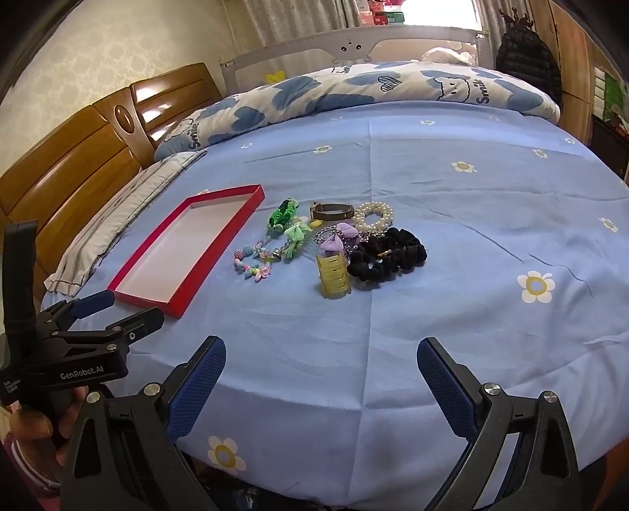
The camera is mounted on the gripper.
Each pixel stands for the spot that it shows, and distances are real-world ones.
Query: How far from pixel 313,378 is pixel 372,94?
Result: 0.96 metres
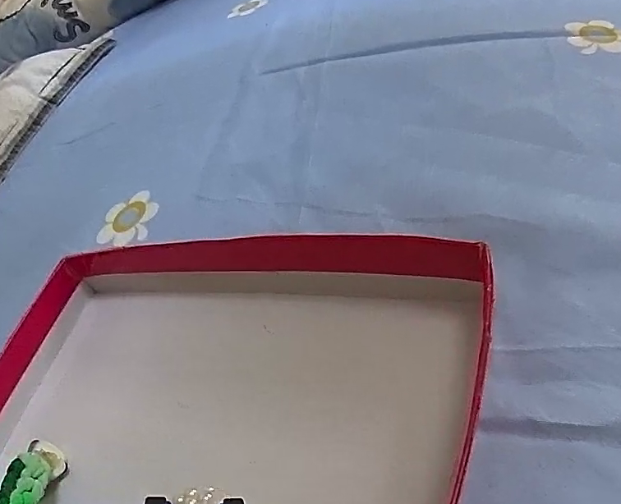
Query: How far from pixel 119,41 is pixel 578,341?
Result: 0.68 metres
